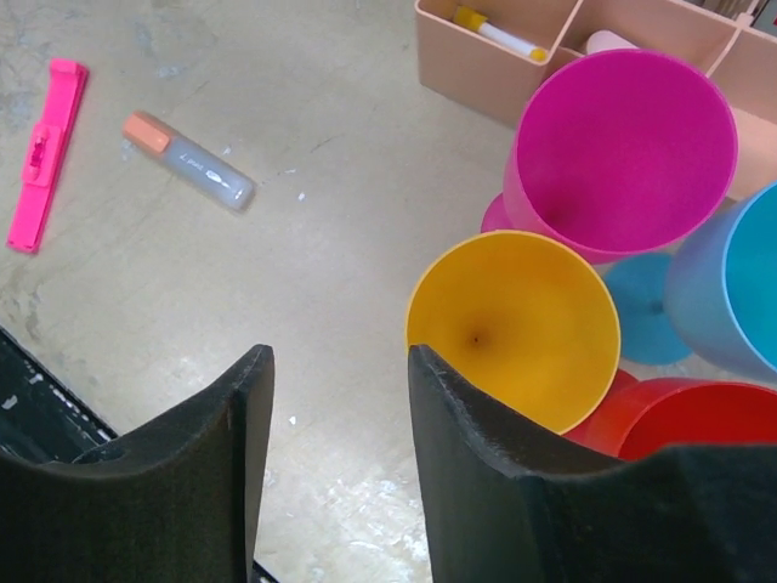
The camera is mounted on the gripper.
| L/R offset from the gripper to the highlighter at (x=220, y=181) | left 92 mm |
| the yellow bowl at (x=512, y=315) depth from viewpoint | 281 mm |
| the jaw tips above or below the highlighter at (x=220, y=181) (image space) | below |
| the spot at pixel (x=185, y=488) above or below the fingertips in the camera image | below |
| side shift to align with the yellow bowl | right 91 mm |
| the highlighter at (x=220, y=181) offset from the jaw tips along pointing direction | 233 mm |
